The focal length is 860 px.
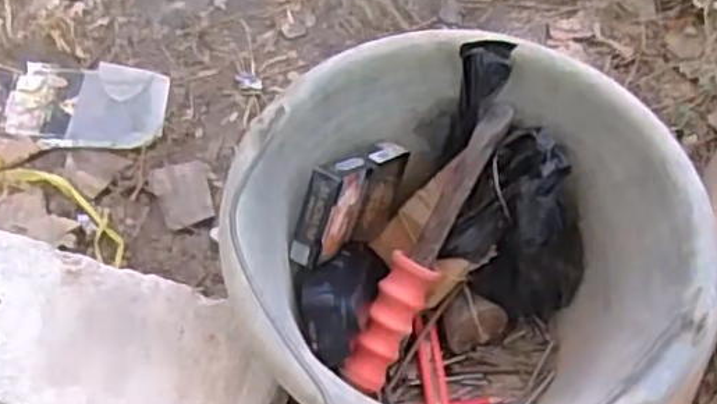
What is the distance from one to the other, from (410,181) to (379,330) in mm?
103

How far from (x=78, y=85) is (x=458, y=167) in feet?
1.065

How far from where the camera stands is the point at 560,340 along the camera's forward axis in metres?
0.578

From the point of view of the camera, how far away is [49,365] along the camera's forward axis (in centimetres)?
46.7

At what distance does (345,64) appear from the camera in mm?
505

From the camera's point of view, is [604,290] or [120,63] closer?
[604,290]

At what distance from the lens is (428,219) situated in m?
0.550

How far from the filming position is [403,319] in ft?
1.775

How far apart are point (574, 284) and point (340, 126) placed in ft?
0.611

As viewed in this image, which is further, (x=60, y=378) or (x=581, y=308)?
(x=581, y=308)

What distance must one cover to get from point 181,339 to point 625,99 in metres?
0.287

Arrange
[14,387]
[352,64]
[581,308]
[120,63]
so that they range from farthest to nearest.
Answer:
[120,63] > [581,308] > [352,64] > [14,387]

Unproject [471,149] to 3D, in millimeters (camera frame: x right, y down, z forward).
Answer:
(70, -33, 542)

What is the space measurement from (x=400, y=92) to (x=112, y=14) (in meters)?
0.320

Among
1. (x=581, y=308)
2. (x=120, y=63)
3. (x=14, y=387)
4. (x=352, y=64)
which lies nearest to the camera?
(x=14, y=387)

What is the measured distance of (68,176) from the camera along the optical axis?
641mm

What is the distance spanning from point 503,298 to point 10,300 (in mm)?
309

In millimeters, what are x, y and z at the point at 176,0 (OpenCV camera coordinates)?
(-157, -173, 738)

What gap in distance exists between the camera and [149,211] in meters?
0.630

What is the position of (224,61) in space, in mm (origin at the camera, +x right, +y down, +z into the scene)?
(-110, -115, 706)

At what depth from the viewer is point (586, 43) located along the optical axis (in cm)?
72.5

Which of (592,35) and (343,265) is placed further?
(592,35)

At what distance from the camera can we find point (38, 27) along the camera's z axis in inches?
28.10
